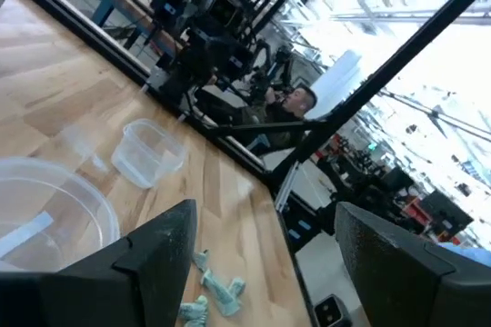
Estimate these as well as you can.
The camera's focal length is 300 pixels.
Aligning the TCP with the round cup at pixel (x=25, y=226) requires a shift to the left.
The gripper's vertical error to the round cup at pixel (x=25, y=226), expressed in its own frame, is 7.5 cm down.
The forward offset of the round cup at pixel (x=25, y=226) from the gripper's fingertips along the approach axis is 11.3 cm.
